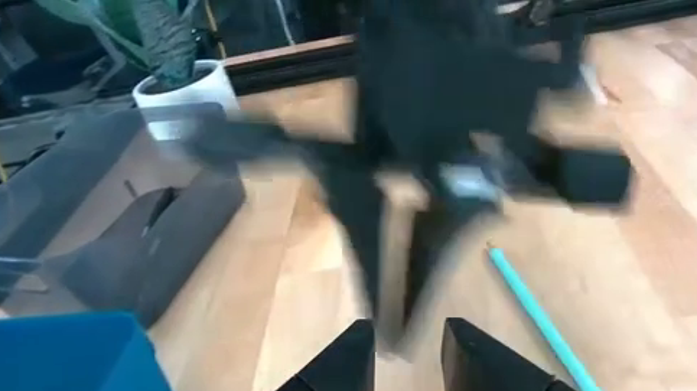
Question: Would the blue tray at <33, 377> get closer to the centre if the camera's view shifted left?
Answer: Yes.

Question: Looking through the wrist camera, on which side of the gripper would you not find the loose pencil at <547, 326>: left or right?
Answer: Left.

